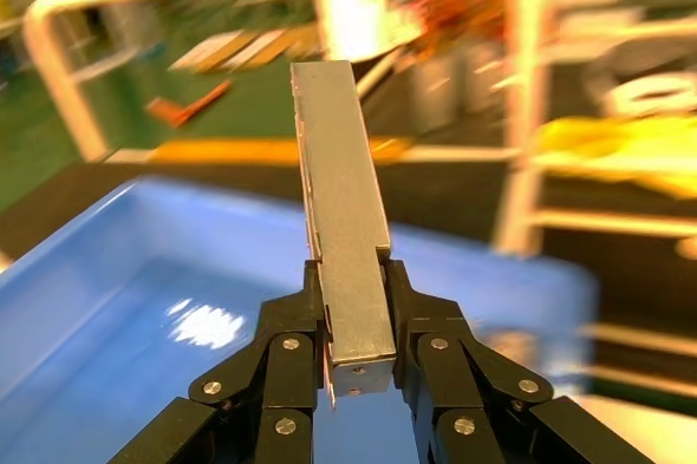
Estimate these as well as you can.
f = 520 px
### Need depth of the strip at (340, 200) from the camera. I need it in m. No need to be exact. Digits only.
0.17

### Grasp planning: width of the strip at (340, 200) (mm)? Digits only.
25

